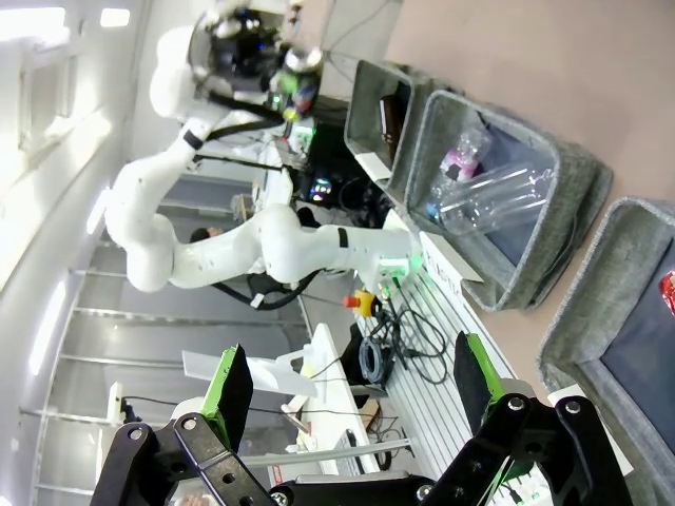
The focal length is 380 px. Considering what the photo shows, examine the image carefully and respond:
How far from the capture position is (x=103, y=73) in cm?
329.4

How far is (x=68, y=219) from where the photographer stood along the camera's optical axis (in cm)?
301.3

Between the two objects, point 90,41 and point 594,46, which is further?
point 90,41

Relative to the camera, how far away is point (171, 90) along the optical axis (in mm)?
570

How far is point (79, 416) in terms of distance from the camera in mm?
2312

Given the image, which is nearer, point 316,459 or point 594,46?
point 594,46

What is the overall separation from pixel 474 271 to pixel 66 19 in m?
3.434

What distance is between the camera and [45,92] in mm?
2067

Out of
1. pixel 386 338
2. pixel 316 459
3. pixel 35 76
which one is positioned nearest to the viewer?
pixel 316 459

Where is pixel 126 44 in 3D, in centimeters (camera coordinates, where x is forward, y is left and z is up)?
(374.4, 263.3, 269.6)

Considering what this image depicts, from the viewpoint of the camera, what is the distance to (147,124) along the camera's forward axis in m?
5.144

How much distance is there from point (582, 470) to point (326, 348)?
1.177 metres

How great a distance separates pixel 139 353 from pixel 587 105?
358.3cm

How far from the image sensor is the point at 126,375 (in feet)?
9.380

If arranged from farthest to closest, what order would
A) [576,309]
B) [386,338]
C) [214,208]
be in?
[214,208]
[386,338]
[576,309]

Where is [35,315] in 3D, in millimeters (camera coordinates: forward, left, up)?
(2378, 2413, -437)

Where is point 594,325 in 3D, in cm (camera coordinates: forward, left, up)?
(36.2, -28.9, -7.2)

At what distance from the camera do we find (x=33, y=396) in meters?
2.164

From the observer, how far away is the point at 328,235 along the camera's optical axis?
950 mm

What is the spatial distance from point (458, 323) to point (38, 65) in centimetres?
296.9

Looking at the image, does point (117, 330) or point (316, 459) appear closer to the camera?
point (316, 459)

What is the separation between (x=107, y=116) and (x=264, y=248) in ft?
13.630

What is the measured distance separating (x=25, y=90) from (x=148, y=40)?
11.309 ft
